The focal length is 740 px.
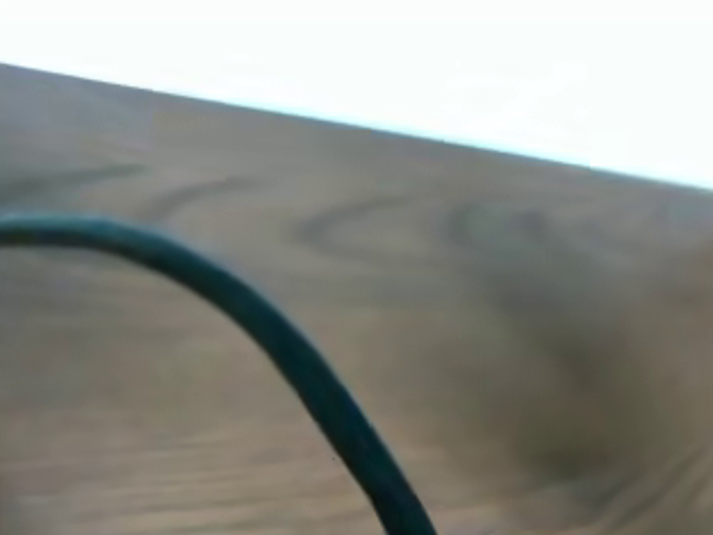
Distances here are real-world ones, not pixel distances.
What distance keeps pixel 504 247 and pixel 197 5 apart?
29.9 centimetres

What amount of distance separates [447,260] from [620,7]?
0.745 feet

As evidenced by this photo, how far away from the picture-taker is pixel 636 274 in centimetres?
69.4

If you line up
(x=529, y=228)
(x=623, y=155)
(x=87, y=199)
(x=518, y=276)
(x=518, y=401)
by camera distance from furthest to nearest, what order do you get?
(x=623, y=155) → (x=529, y=228) → (x=518, y=276) → (x=518, y=401) → (x=87, y=199)

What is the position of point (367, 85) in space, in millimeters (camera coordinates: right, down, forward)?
(10, -134, 561)

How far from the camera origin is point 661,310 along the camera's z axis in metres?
0.689

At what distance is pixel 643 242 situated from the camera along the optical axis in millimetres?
727

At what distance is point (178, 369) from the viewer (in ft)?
1.411

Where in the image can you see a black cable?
(263, 333)

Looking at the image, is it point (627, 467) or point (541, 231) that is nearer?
point (627, 467)

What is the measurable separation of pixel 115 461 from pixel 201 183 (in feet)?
0.625

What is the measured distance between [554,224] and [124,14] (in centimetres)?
39.1

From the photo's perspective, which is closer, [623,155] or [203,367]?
[203,367]

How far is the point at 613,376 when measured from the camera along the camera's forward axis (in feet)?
1.997

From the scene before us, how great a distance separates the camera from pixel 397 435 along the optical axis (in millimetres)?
476

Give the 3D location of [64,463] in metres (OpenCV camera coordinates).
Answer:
(-0.143, 0.097, 0.379)

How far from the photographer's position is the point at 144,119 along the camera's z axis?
50.4 cm

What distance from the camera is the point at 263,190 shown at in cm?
52.2
